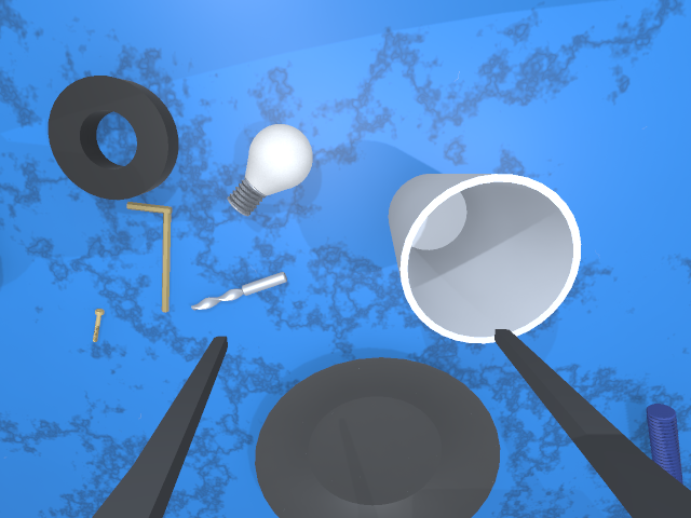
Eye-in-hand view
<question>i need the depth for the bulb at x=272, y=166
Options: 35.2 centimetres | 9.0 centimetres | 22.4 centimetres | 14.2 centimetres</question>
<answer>22.4 centimetres</answer>
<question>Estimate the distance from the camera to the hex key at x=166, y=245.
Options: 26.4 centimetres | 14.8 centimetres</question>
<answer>26.4 centimetres</answer>
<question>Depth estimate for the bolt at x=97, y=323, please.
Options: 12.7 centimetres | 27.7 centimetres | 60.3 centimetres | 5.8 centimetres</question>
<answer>27.7 centimetres</answer>
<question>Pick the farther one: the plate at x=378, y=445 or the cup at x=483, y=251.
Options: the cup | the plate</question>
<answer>the plate</answer>
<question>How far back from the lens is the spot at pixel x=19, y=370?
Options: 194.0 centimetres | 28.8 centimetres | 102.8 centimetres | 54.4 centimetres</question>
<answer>28.8 centimetres</answer>
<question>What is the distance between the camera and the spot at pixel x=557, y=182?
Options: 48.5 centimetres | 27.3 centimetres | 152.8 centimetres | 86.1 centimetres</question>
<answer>27.3 centimetres</answer>
